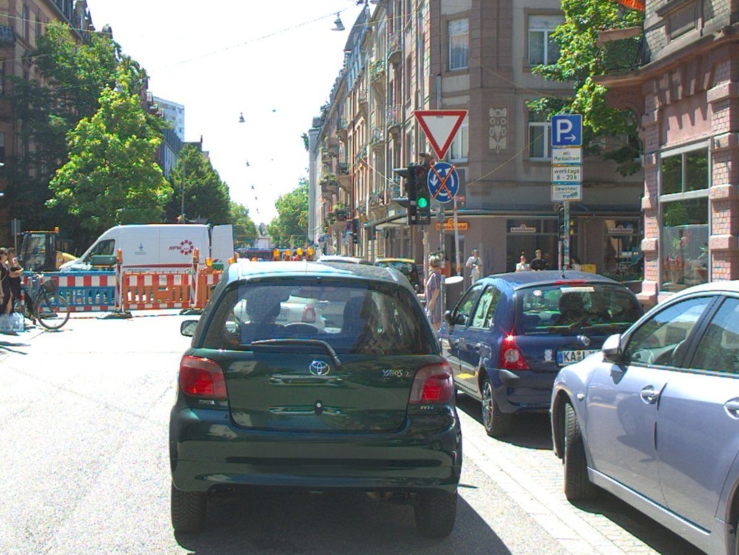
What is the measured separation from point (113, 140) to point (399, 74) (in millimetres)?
15718

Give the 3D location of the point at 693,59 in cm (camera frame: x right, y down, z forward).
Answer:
(504, -325, 1619)

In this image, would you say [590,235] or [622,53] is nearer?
[622,53]

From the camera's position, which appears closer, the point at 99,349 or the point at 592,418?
the point at 592,418

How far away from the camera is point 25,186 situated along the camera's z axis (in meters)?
53.8

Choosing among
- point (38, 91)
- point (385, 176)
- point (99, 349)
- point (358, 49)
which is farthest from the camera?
point (358, 49)

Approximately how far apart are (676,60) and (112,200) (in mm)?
32756

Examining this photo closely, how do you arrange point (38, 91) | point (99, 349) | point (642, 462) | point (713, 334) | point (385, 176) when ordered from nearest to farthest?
point (713, 334) < point (642, 462) < point (99, 349) < point (38, 91) < point (385, 176)

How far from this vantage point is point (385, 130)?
5715 cm

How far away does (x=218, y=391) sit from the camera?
5.31 meters

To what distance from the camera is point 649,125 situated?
711 inches

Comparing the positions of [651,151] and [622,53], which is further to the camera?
[622,53]

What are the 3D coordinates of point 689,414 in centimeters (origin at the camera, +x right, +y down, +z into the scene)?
(155, 63, 505)

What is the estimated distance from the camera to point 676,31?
16.8 meters

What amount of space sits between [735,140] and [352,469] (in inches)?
449

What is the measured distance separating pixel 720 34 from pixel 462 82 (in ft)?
86.7

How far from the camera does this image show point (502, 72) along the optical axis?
4055 centimetres

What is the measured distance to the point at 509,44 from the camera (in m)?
40.6

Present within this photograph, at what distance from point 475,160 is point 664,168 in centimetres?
2288

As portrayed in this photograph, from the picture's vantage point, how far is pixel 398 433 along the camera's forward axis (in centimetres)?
532

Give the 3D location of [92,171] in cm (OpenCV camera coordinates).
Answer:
(-1481, -540, 5298)

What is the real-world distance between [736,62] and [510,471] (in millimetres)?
9482

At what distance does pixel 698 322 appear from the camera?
551cm
